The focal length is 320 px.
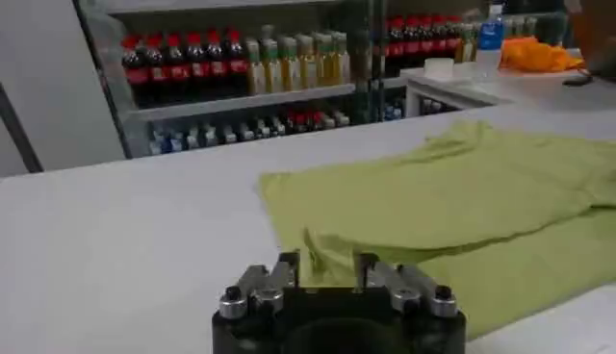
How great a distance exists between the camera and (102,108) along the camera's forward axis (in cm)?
162.2

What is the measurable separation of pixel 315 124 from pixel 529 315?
3.954 ft

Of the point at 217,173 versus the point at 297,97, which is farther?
the point at 297,97

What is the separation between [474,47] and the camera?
57.81 inches

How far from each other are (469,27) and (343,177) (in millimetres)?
1391

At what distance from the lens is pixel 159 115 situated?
1.190m

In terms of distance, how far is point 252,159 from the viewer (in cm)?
52.9

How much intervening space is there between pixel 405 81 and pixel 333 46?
1.142 ft

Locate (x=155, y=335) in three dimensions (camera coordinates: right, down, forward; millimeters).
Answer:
(-116, 117, 238)

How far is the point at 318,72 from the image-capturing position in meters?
1.320

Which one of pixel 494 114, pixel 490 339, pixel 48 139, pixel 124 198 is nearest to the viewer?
pixel 490 339

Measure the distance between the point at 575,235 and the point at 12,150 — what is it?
2.217 metres

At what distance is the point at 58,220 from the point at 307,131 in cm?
107.4

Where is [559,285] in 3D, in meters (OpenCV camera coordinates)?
(0.203, 0.084, 0.255)

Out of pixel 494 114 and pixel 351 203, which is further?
pixel 494 114

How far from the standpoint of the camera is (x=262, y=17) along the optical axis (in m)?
1.452

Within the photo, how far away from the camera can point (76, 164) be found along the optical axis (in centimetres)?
172.2

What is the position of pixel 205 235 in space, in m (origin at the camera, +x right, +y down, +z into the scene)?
(-0.114, 0.059, 0.348)

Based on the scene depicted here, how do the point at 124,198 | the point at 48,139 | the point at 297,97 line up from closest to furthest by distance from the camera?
the point at 124,198 < the point at 297,97 < the point at 48,139

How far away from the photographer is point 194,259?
31.4 centimetres

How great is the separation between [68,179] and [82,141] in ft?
4.728

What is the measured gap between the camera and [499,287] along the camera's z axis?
259 mm
